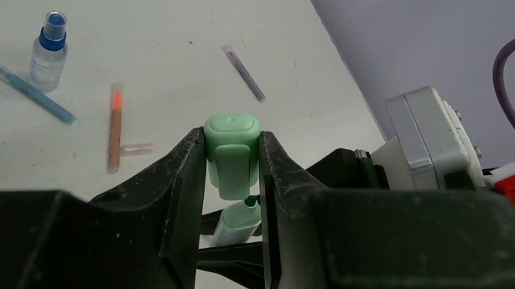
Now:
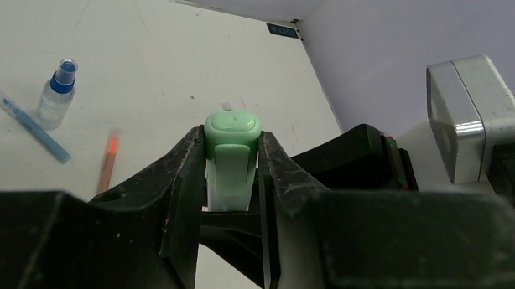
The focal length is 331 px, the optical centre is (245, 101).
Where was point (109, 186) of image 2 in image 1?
[120, 142]
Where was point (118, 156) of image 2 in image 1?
[124, 111]
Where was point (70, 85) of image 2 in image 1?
[62, 40]
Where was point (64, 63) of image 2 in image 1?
[50, 16]
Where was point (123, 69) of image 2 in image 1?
[114, 20]
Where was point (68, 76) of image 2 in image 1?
[58, 30]
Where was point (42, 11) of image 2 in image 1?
out of view
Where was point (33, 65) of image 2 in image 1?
[16, 24]
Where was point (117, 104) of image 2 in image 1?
[114, 57]
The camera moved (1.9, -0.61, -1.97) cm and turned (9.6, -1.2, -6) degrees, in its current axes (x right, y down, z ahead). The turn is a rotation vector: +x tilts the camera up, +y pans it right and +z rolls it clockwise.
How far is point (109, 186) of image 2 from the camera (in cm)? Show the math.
Match in image 1: (120, 142)
Lens distortion: small
Without the rotation = (120, 142) rotated by (-9.6, 1.2, 6) degrees = (117, 186)
Shift in x = 117 − 109 = 8 px, too small to triangulate
Depth ≈ 42.6 cm
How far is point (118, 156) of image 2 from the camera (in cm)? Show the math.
Match in image 1: (124, 111)
Lens distortion: small
Without the rotation = (124, 111) rotated by (-9.6, 1.2, 6) degrees = (127, 154)
Shift in x = 127 − 118 = 9 px, too small to triangulate
Depth ≈ 45.2 cm
